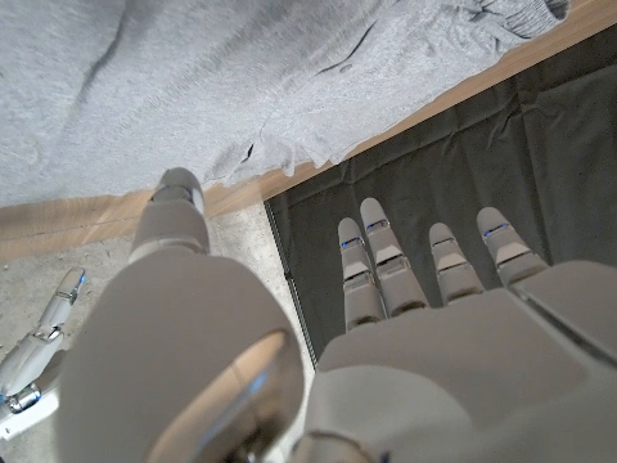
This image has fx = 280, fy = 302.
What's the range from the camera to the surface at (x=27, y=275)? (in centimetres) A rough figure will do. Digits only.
77
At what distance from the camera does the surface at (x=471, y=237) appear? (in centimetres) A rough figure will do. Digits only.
58
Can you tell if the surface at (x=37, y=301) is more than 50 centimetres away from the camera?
yes
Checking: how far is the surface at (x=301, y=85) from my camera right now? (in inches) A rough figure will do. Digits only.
11
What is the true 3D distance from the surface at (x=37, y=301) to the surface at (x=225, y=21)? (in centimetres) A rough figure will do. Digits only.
91
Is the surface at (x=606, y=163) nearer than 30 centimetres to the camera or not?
no
